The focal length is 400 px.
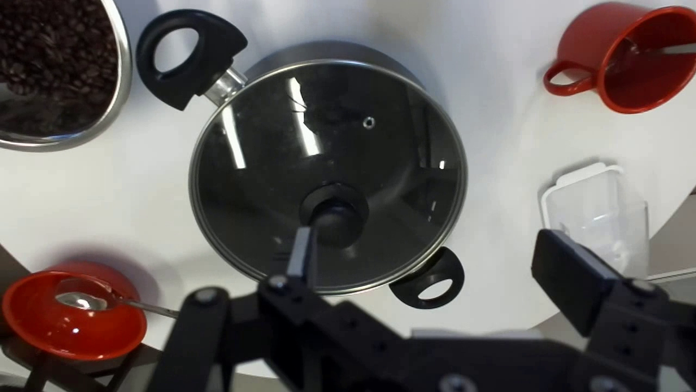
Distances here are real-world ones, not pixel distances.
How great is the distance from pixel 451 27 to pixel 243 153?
23.5 cm

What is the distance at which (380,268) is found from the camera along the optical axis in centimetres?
42.7

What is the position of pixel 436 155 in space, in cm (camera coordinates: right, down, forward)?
(7.9, -3.8, 36.3)

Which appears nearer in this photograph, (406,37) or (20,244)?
(406,37)

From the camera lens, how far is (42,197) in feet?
1.460

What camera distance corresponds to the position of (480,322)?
2.083ft

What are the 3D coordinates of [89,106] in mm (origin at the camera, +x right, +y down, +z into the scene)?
(-232, -81, 356)

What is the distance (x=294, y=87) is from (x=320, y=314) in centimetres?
23.9

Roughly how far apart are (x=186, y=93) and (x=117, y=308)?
0.365 m

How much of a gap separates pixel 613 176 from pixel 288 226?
40.2cm

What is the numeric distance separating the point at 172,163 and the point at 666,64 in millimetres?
493

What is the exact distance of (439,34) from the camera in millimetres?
394

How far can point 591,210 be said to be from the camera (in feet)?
1.688

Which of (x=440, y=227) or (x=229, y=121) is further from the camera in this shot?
(x=440, y=227)

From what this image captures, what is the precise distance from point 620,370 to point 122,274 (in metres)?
0.558

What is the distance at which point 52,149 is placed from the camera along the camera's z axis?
344 millimetres

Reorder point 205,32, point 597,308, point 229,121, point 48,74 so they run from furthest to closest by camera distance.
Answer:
point 48,74, point 229,121, point 205,32, point 597,308

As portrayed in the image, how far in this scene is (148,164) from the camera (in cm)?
43.6

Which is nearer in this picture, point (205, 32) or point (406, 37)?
point (205, 32)

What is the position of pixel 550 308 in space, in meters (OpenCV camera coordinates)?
(0.315, 0.174, 0.627)

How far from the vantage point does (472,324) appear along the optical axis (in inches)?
25.09

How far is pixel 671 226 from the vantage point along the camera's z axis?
0.600m

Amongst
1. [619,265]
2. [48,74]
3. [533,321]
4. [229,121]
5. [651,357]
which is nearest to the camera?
[651,357]
